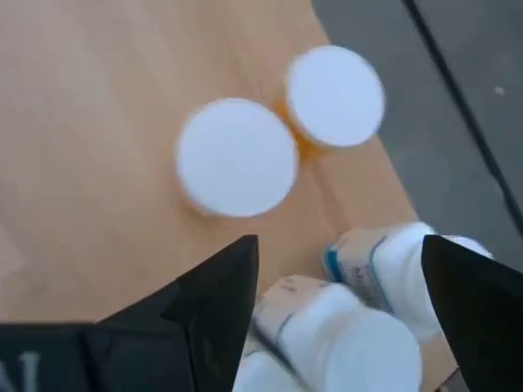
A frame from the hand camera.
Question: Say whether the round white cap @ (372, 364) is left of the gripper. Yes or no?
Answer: No

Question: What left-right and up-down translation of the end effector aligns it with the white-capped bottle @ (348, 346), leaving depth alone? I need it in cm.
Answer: 0.5 cm to the right and 3.4 cm down

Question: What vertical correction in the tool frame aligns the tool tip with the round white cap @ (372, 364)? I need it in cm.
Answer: 4.1 cm down

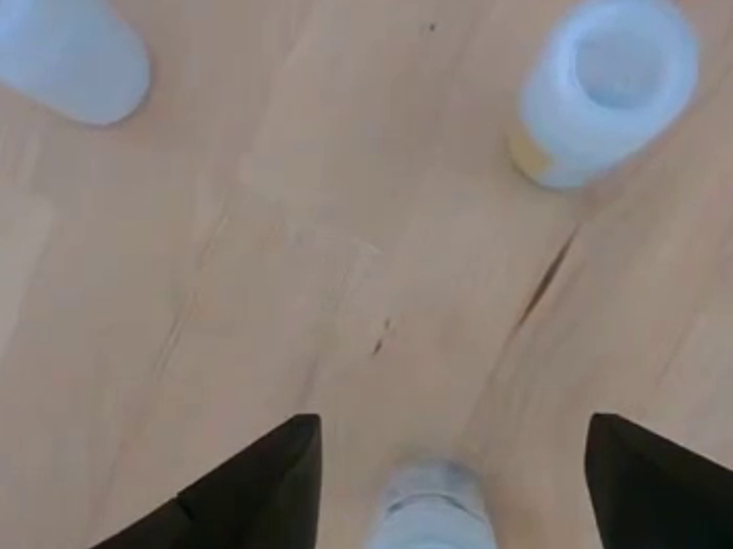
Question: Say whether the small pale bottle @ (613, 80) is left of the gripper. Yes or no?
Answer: No

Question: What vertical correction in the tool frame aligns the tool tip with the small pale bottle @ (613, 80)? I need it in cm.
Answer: 5.8 cm up

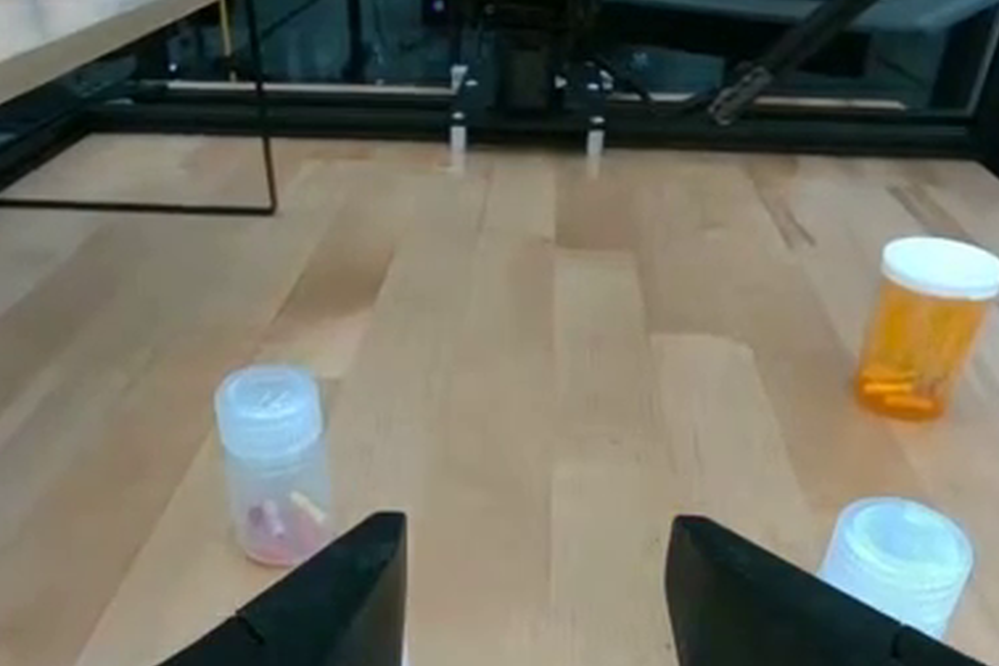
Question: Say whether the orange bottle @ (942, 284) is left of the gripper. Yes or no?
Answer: No

